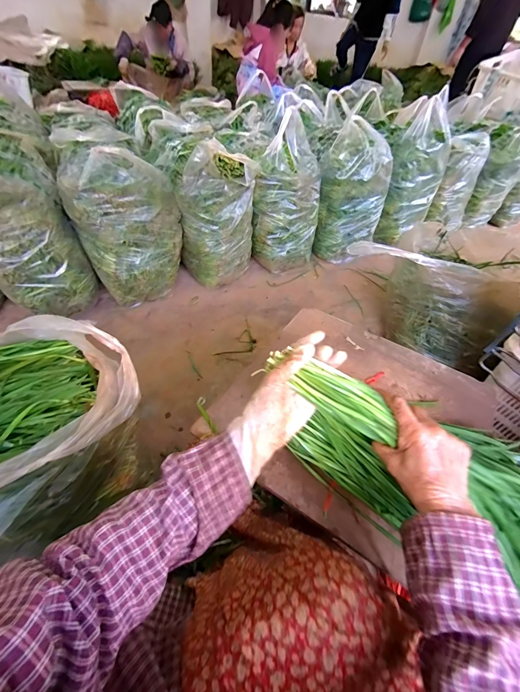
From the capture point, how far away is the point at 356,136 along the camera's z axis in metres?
1.201

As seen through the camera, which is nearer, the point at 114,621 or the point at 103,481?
the point at 114,621

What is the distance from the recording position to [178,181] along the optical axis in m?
1.032

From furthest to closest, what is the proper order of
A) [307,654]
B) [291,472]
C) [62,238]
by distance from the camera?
[62,238] > [291,472] > [307,654]

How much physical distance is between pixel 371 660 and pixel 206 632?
171 mm

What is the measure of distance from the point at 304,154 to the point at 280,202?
203 millimetres

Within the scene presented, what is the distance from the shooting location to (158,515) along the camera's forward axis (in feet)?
0.976

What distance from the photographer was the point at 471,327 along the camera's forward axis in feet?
3.117

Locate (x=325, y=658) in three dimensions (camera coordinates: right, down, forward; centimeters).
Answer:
(6.2, 29.7, 28.5)

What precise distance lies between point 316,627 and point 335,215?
141.4cm

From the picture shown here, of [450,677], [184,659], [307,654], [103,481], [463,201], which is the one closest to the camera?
[450,677]

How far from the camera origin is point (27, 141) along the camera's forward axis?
105.5 cm

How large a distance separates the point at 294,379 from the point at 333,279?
1.174m

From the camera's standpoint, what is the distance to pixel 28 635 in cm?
19.7

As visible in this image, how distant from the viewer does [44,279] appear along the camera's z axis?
100.8cm

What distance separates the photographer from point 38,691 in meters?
0.190

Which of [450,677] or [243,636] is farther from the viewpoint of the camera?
[243,636]

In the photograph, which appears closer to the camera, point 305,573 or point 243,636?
point 243,636

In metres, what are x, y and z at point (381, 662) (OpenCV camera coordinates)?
(0.118, 0.307, 0.291)

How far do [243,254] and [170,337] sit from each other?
482 mm

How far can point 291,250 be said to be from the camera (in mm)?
1363

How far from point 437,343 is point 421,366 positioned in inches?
17.93

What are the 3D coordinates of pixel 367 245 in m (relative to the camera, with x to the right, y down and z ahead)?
(0.349, -0.327, 0.968)
